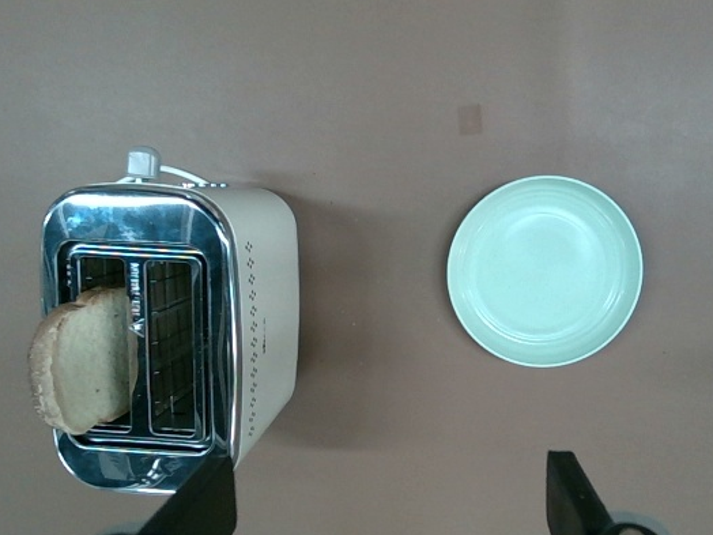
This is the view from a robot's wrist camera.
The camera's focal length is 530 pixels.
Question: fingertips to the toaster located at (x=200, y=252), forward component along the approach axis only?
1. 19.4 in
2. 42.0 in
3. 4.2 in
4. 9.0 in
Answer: 4. 9.0 in

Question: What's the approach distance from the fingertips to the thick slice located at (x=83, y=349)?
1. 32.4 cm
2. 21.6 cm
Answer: 2. 21.6 cm

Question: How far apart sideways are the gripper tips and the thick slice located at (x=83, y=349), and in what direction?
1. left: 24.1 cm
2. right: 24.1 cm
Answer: 1. left: 24.1 cm

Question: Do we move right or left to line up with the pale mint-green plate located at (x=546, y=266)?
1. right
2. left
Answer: 1. right

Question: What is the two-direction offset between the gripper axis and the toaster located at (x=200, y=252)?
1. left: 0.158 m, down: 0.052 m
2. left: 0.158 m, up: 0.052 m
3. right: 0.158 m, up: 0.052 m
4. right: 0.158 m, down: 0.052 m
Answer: 2. left: 0.158 m, up: 0.052 m

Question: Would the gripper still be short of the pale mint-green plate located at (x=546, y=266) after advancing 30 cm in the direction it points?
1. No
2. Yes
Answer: 2. Yes

